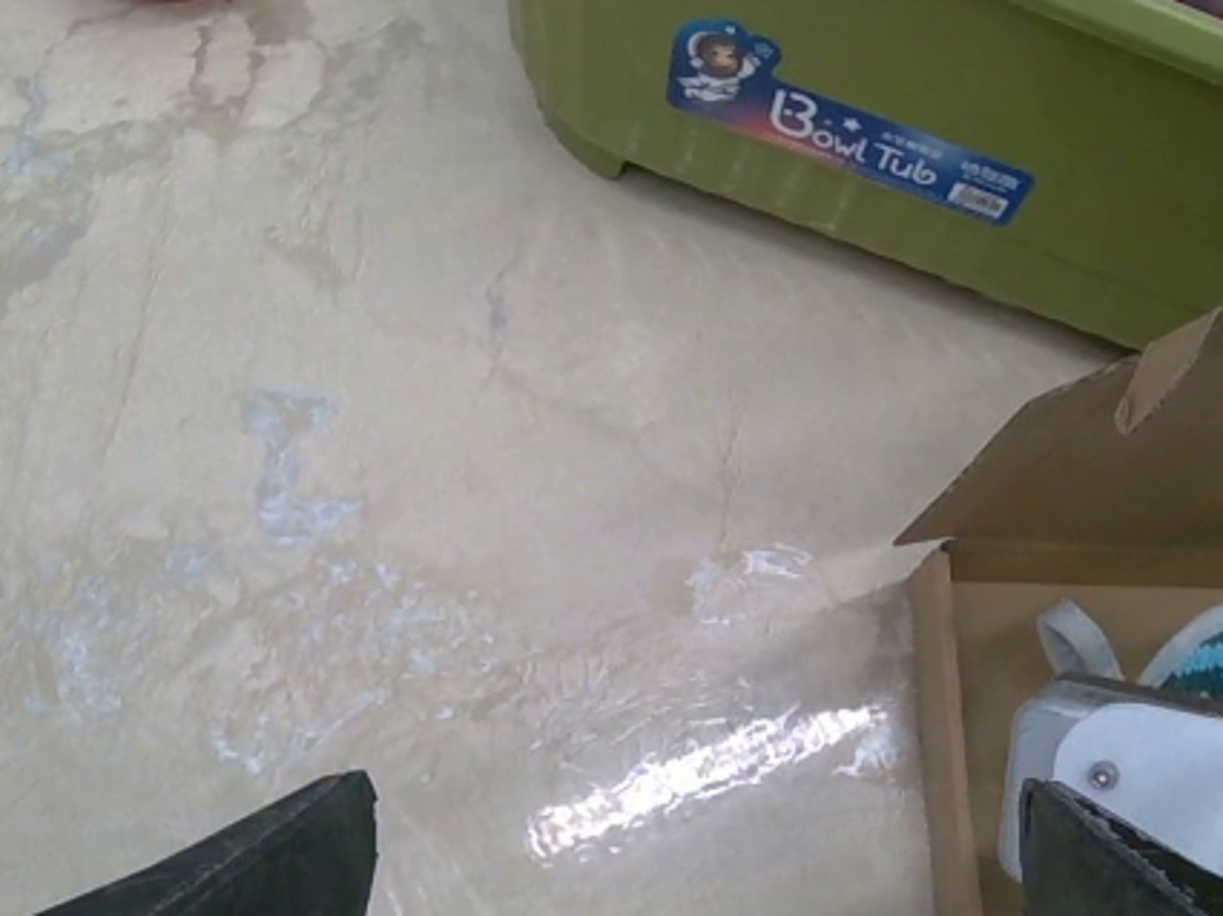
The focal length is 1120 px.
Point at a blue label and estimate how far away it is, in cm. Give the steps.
Location: (724, 81)
Edge pixels: (674, 52), (1029, 191)
Apparent size = √((1029 - 674)² + (191 - 52)²) = 381 px
Actual size ≈ 11.9 cm
Depth = focal length · actual size / apparent size = 1120 · 11.9 / 381 = 35.0 cm
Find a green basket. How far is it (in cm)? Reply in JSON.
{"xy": [1172, 162], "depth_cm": 32.3}
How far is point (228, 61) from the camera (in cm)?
41.2
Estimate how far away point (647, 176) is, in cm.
43.0
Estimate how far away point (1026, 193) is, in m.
0.355
